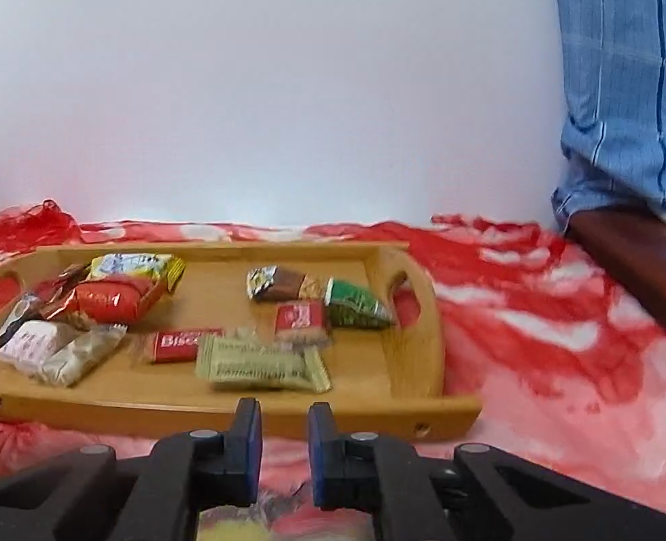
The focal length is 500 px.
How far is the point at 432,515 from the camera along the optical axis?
66mm

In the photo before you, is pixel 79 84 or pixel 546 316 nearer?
pixel 546 316

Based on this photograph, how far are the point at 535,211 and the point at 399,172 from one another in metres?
0.22

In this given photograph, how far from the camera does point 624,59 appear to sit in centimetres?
56.9

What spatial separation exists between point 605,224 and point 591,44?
0.24 m

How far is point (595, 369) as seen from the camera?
337mm

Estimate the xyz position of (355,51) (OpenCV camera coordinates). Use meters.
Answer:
(0.035, -0.297, 0.647)

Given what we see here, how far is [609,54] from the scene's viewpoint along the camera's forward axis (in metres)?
0.57

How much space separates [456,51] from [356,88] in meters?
0.15

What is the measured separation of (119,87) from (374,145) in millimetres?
377

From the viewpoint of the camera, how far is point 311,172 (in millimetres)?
711

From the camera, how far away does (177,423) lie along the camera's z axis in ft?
0.82

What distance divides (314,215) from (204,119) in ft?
0.69

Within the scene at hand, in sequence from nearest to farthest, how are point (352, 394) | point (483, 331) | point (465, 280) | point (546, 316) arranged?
point (352, 394), point (483, 331), point (546, 316), point (465, 280)

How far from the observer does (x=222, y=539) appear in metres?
0.20

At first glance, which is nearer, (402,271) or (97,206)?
(402,271)

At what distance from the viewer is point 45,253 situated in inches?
17.60

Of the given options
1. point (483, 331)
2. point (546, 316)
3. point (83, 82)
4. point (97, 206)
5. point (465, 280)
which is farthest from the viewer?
point (97, 206)

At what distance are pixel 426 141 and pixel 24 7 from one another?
0.65m

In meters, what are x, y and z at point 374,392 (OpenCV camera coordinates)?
(0.025, 0.071, 0.293)

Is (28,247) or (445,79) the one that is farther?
(445,79)

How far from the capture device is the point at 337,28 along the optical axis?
63.4 cm

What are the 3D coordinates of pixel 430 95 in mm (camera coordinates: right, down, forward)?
(138, -242, 668)
